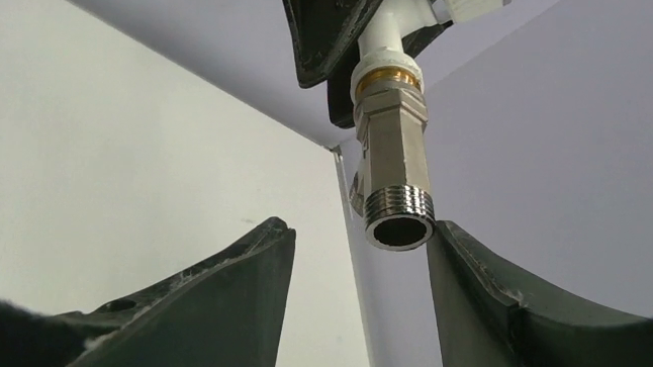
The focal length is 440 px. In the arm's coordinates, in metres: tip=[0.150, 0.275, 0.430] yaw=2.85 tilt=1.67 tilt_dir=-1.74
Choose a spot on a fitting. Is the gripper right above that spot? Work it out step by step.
Fitting: at (392, 116)
Spot straight below the gripper: (359, 228)
Offset right in the image ≈ -0.016 m, after correcting for the viewing angle (in raw pixels, the point is right of the landing spot)
Offset up in the image ≈ 0.023 m
Image right, in the arm's axes = (cos(yaw), sin(yaw)) = (cos(2.85), sin(2.85)) = (-0.958, 0.287)
Image up, in the arm's axes = (-sin(yaw), cos(yaw)) = (-0.287, -0.958)
Move = offset right × image right + offset up × image up = -0.016 × (-0.958, 0.287) + 0.023 × (-0.287, -0.958) = (0.009, -0.027) m
Goal = tip + move = (0.150, 0.275) + (0.009, -0.027) = (0.159, 0.248) m
Length of the move = √(0.009² + (-0.027)²) = 0.028 m
Lined up (within 0.02 m)? 0.028 ≥ 0.02, so no
